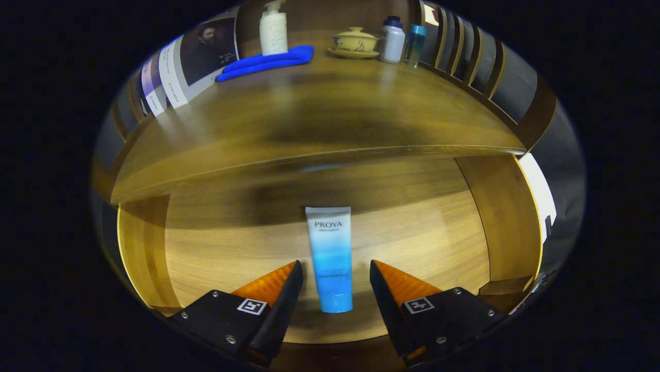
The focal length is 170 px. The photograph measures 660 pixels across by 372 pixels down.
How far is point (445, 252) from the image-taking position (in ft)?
0.56

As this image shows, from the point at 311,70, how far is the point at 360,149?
0.519 ft

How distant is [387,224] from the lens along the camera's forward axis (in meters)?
0.18

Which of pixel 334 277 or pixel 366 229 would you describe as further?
pixel 366 229

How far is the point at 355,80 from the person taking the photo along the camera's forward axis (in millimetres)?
126

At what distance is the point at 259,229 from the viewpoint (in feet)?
0.55

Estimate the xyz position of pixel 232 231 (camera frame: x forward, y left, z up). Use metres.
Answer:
(0.163, 0.116, -0.051)

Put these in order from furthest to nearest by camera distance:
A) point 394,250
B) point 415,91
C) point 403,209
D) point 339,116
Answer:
1. point 403,209
2. point 394,250
3. point 415,91
4. point 339,116

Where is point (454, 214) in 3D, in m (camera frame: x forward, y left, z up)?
(0.195, -0.171, -0.036)

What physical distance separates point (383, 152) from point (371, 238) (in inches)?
4.98

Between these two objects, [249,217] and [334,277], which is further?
[249,217]

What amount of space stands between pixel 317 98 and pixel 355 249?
6.51 inches

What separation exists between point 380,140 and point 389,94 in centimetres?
7.5

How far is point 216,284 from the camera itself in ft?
0.43

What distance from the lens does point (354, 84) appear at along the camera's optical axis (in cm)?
12.0

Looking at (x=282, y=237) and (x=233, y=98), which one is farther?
(x=282, y=237)

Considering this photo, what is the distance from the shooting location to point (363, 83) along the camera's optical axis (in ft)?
0.40

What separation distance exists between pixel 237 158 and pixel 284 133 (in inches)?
1.13

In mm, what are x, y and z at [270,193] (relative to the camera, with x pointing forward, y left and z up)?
(187, 74, -2)

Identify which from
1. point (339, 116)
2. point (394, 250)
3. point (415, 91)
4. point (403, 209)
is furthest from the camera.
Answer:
point (403, 209)

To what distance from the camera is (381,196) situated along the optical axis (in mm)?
199

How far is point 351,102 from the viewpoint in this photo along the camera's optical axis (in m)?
0.10

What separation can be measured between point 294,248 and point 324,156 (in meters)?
0.13
